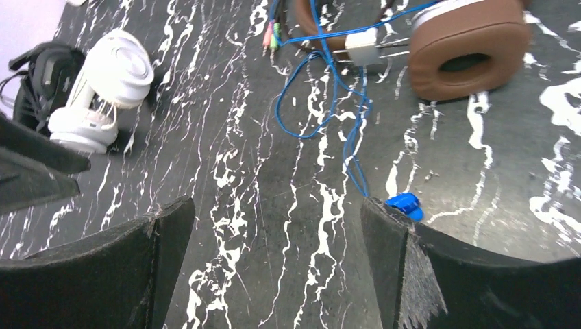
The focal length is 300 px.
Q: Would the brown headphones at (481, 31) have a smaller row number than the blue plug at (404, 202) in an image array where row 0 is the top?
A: yes
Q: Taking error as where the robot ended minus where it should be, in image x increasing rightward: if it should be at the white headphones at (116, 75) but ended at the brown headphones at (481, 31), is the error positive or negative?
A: positive
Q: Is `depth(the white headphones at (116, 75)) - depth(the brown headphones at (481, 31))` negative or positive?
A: positive
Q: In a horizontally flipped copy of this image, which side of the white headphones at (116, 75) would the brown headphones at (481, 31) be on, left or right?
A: left
